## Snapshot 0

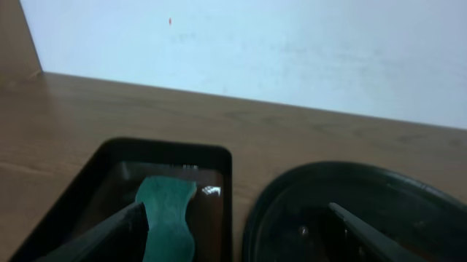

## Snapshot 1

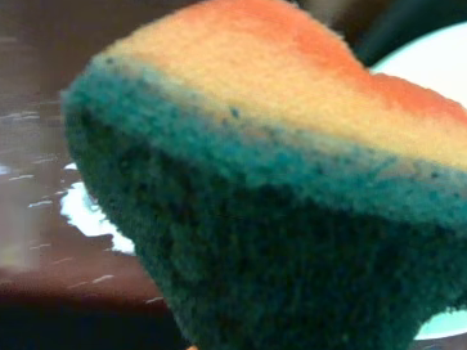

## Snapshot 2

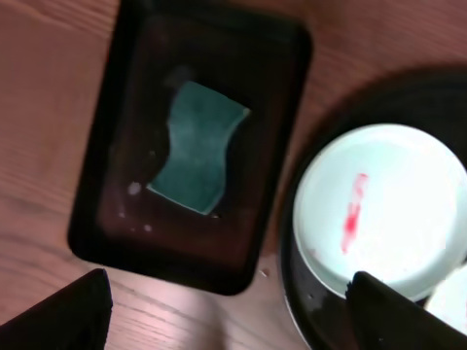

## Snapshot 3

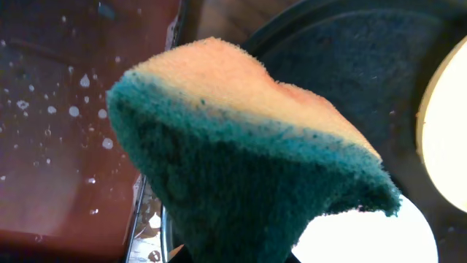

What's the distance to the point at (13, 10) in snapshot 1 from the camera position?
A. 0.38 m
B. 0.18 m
B.
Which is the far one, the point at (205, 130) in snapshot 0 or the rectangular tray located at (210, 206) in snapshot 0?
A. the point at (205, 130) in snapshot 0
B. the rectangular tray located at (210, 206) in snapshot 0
A.
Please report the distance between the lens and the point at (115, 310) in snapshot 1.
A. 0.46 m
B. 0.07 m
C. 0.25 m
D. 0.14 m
C.
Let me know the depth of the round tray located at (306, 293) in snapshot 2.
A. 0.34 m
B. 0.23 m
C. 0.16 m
A.
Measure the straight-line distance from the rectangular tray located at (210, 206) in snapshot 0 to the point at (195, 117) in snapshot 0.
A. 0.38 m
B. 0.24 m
B.
